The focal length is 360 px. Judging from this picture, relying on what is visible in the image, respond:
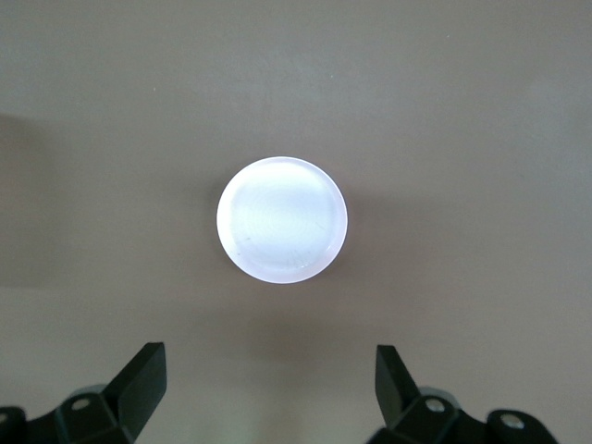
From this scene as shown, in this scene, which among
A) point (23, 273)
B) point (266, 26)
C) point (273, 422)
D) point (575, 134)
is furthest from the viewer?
point (273, 422)

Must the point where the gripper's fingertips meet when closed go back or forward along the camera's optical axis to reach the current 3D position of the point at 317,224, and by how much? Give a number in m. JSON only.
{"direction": "forward", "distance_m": 0.357}

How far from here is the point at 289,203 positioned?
0.514m

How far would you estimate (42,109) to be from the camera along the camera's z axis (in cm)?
48.7

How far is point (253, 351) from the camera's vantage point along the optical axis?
22.65 inches

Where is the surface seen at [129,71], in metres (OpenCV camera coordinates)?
(-0.225, -0.204, 0.476)

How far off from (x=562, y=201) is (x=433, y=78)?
263 mm

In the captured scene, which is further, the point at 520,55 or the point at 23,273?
the point at 23,273

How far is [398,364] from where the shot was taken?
128mm

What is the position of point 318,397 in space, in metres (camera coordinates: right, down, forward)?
(0.034, 0.291, 0.596)

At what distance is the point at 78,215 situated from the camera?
523 millimetres

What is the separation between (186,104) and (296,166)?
0.171m

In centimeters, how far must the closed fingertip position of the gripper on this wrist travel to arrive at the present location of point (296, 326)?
41.4

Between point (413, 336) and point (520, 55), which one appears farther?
point (413, 336)

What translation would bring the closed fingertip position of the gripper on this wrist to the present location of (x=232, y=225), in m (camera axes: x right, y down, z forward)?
(-0.084, -0.057, 0.355)

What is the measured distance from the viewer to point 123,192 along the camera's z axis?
20.29 inches

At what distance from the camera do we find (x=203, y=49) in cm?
46.9

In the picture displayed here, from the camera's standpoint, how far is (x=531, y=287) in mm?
547

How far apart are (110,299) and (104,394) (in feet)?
1.644

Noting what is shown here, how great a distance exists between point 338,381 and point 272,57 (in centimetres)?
50.4

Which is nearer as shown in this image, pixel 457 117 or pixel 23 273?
pixel 457 117

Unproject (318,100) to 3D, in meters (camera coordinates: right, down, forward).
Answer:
(0.028, -0.167, 0.484)

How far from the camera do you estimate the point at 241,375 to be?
0.586 metres

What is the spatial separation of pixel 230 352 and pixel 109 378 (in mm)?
211

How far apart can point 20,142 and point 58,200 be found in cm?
9.1

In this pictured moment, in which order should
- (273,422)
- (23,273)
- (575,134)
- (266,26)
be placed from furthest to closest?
(273,422), (23,273), (575,134), (266,26)

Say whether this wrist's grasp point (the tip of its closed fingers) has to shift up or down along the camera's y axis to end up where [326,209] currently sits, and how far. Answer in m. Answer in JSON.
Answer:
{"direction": "up", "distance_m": 0.080}
